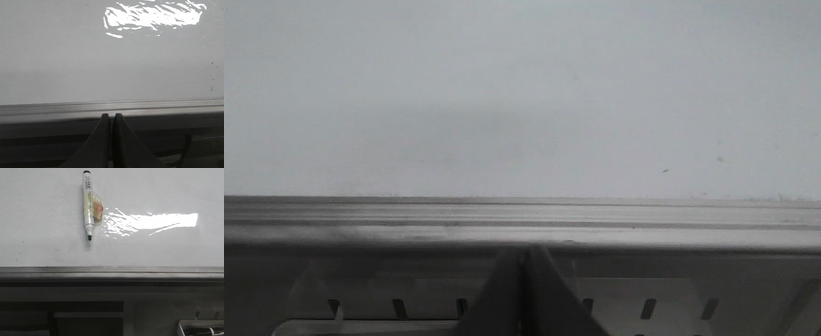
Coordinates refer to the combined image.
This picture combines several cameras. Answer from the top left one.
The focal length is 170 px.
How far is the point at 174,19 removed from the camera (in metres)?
0.213

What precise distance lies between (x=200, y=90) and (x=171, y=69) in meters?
0.041

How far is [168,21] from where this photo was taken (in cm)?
21.2

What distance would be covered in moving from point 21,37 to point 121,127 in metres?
0.160

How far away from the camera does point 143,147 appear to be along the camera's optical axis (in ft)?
0.249

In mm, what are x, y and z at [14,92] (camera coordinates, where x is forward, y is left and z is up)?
(184, 103, -16)

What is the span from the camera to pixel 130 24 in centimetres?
20.6

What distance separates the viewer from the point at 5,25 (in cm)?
19.1

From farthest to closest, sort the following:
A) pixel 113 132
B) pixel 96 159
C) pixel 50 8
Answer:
pixel 50 8, pixel 113 132, pixel 96 159

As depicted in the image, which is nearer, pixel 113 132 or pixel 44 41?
pixel 113 132

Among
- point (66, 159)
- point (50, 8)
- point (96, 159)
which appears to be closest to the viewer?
point (96, 159)

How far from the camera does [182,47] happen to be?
0.686ft

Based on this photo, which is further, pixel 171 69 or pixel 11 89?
pixel 171 69

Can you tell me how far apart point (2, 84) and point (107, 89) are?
11.2 cm

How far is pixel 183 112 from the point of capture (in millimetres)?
154

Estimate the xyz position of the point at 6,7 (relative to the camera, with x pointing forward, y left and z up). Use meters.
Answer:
(0.193, 0.117, 0.077)

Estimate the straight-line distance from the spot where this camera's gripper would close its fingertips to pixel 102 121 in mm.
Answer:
20

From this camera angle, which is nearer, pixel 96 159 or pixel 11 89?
pixel 96 159

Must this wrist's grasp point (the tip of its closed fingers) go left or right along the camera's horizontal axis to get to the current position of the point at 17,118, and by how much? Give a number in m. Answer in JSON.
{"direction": "left", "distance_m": 0.071}

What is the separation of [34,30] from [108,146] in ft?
0.533

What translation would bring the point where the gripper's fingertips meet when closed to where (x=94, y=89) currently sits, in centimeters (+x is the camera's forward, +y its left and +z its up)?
(7.6, 2.0, 1.9)

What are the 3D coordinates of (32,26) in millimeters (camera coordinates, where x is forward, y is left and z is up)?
(194, 89, 56)

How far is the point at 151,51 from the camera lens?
0.671ft

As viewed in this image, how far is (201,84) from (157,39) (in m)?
0.074

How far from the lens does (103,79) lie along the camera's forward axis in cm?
19.5

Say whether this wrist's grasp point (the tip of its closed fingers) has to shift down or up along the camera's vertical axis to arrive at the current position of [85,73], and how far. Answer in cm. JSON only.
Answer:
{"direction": "up", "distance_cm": 3.7}

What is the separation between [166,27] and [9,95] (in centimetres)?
19.3
